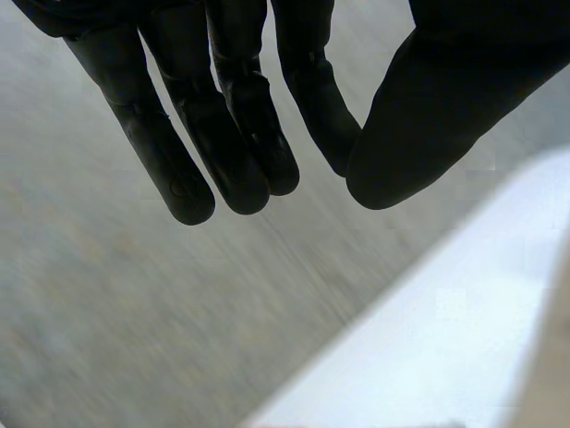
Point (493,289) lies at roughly 57 centimeters from the camera.
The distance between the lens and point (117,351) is 65 centimeters.
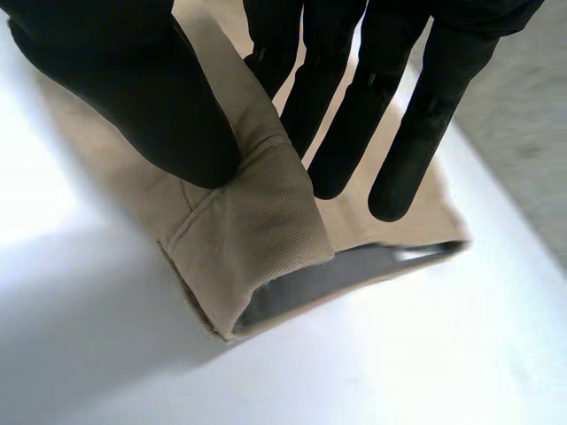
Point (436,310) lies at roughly 32 centimeters from the camera.
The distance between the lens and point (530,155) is 62 centimeters.
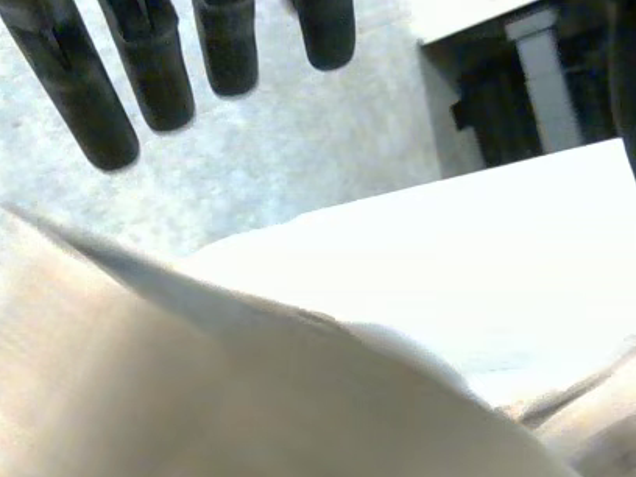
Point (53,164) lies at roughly 76 centimeters from the camera.
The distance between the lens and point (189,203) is 93 centimeters.
